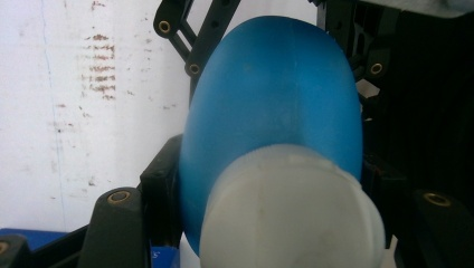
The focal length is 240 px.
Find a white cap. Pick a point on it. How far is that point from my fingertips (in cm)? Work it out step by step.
Where the fingertips would meet: pixel (257, 150), depth ≈ 11.4 cm
White cap: pixel (292, 217), depth ≈ 5.4 cm
Forward = object depth - fingertip depth = 5.4 - 11.4 = -6.0 cm
Right of the fingertips ≈ 0.3 cm
Down from the fingertips ≈ 1.1 cm
Total distance = sqrt(forward^2 + right^2 + down^2) = sqrt((-6.0)^2 + 0.3^2 + 1.1^2) = 6.1 cm
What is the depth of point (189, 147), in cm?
7.9
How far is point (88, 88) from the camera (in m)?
0.287
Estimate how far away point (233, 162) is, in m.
0.065
